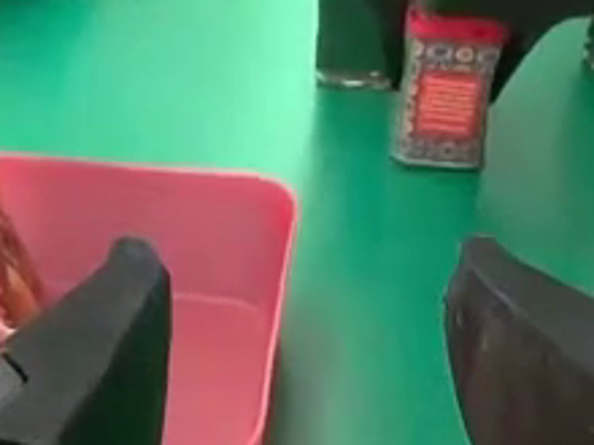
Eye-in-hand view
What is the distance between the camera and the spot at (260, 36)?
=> ~54.8 centimeters
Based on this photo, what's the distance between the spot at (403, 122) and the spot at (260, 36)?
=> ~14.5 centimeters
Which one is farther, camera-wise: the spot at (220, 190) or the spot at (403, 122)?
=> The spot at (403, 122)
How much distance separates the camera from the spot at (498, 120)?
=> ~49.3 centimeters
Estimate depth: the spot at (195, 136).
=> ~47.6 centimeters
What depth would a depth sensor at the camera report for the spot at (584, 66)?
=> ~53.1 centimeters
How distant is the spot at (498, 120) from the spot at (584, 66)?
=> ~8.0 centimeters
